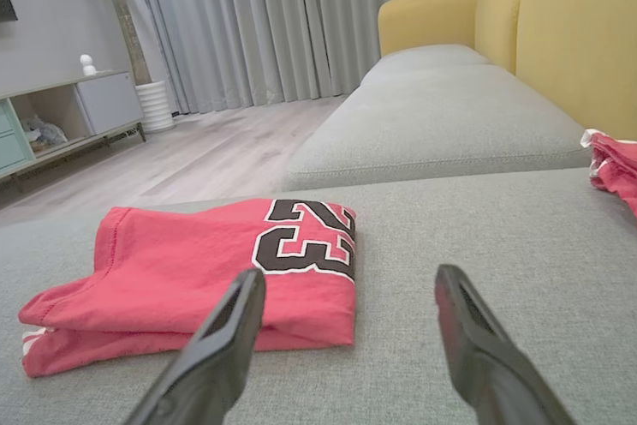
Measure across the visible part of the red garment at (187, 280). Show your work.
True span ≈ 21.2 cm
Edge pixels: (37, 296), (353, 264)
Apparent span = sqrt((353 - 37)^2 + (296 - 264)^2) = 318 px
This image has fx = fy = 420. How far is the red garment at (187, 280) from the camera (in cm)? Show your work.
Depth = focal length * true span / apparent span = 420 * 21.2 / 318 = 28.0 cm
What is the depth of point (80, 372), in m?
0.264
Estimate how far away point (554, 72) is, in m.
1.030
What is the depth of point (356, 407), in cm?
21.5
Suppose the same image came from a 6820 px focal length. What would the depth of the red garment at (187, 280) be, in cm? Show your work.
Depth = focal length * true span / apparent span = 6820 * 21.2 / 318 = 454.7 cm
